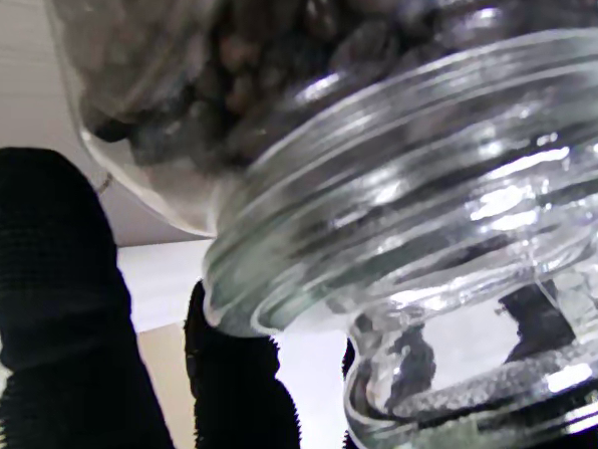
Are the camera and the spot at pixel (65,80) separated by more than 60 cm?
Nope.

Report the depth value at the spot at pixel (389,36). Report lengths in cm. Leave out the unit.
7.0

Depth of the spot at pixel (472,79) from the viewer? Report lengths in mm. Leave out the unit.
68

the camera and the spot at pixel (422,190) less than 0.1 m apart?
Yep.

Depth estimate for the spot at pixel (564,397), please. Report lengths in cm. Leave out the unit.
7.1

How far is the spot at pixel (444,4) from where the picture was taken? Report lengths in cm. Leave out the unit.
6.9

